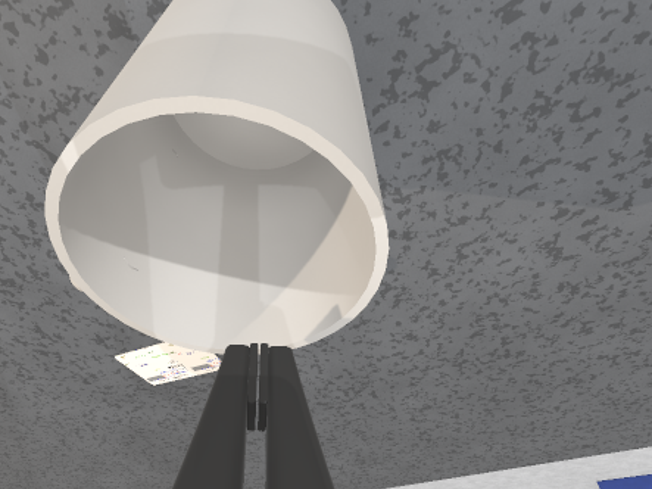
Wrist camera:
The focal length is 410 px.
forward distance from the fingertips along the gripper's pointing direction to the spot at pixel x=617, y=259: 123 mm.
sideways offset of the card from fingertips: Left 88 mm.
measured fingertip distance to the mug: 104 mm.
